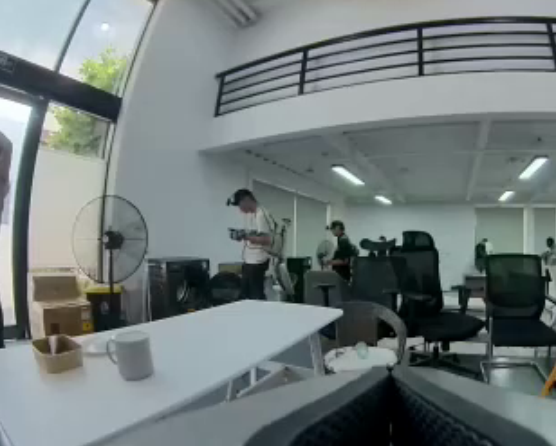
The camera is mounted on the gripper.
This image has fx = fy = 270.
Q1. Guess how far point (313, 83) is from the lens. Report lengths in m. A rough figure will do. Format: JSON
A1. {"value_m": 3.56}

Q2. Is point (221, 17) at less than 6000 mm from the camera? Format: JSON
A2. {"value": true}

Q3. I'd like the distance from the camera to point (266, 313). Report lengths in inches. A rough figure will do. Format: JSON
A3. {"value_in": 51}

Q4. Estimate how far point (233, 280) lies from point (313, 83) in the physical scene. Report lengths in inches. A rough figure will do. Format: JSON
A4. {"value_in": 109}

